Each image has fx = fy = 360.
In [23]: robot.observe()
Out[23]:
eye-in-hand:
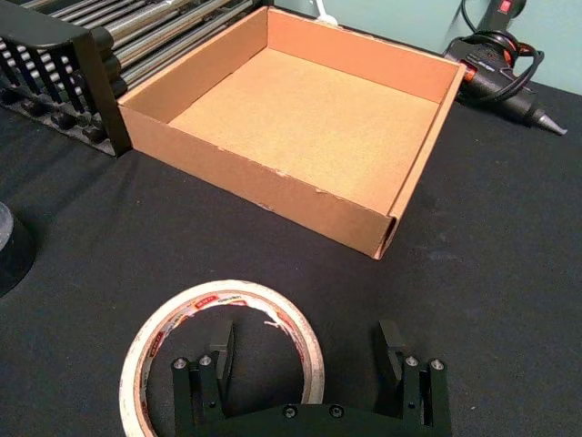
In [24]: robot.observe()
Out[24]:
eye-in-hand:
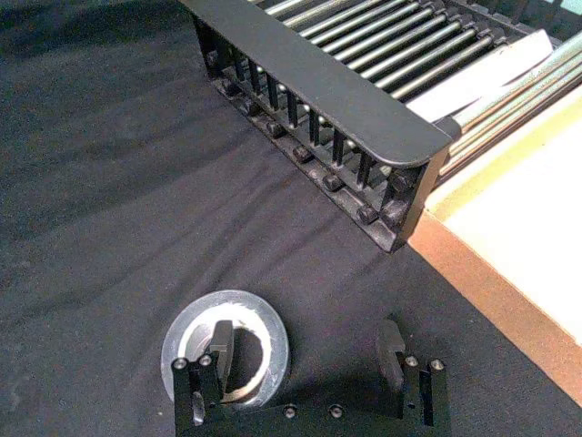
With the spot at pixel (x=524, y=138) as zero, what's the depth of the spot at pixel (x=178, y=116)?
In this image, the spot at pixel (x=178, y=116) is behind the spot at pixel (x=524, y=138) by roughly 8.5 cm.

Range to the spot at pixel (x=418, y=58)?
The camera is separated from the spot at pixel (x=418, y=58) by 29.4 cm.

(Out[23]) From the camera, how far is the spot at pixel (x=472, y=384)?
From where the picture was taken, the spot at pixel (x=472, y=384) is about 17.6 cm away.

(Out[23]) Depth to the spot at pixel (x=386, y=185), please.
The spot at pixel (x=386, y=185) sits 25.9 cm from the camera.

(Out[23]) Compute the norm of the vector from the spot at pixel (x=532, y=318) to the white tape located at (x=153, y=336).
The distance of the spot at pixel (x=532, y=318) from the white tape located at (x=153, y=336) is about 20.6 cm.

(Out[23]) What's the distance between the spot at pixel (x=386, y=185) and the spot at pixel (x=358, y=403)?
Going straight from the spot at pixel (x=386, y=185) to the spot at pixel (x=358, y=403) covers 15.0 cm.

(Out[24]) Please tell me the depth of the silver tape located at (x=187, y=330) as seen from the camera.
The silver tape located at (x=187, y=330) sits 18.3 cm from the camera.

